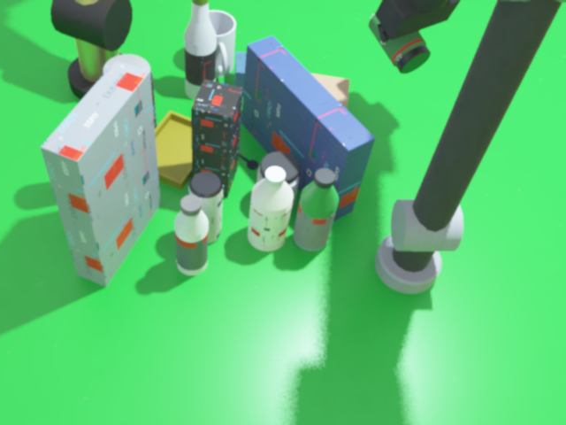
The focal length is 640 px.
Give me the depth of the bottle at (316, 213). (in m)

about 0.997 meters

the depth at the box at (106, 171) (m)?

about 0.860 meters

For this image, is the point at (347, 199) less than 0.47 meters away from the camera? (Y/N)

N

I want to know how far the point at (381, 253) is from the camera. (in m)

about 1.065 meters

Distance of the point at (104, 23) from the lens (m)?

about 1.105 meters

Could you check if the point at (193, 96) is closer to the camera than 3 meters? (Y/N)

Y

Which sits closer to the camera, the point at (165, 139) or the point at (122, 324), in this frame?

the point at (122, 324)

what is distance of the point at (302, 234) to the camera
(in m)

about 1.051 meters

